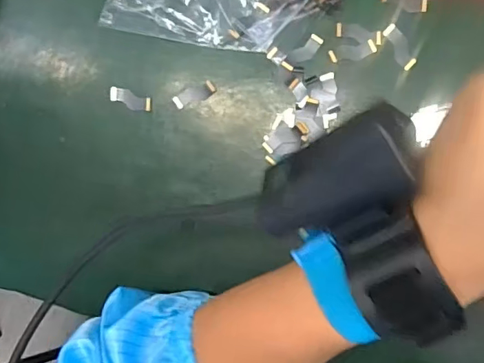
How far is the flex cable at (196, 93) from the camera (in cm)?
31.0
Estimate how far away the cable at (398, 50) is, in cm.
29.2
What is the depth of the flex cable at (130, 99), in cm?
31.4
